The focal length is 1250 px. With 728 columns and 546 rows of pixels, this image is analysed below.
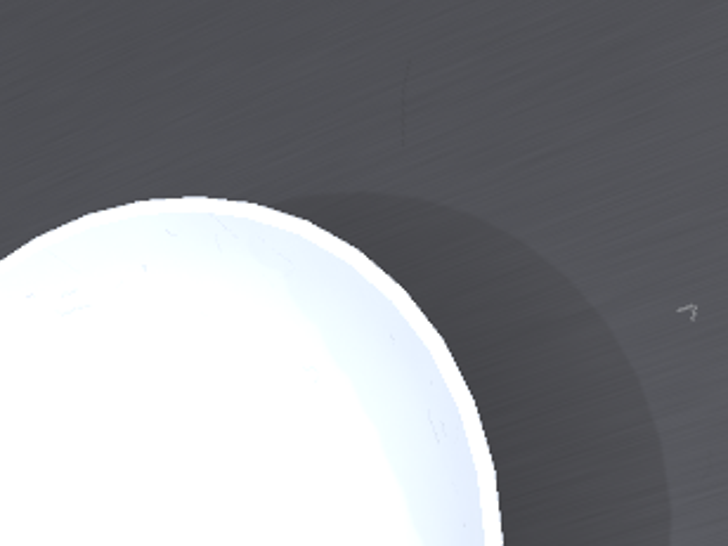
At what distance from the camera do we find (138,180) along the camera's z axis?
0.307 m

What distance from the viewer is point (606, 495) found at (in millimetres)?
241

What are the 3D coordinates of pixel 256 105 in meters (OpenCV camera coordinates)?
(-0.026, -0.040, 0.302)

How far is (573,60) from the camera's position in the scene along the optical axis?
0.903 ft

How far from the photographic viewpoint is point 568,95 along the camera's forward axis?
0.273 metres

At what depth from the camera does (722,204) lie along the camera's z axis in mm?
252

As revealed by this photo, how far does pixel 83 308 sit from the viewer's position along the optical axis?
10.72 inches

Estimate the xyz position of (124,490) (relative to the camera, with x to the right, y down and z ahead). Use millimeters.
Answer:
(-54, 49, 276)

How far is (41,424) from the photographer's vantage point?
279 mm

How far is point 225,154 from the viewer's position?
30.0cm

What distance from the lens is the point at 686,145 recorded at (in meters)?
0.259
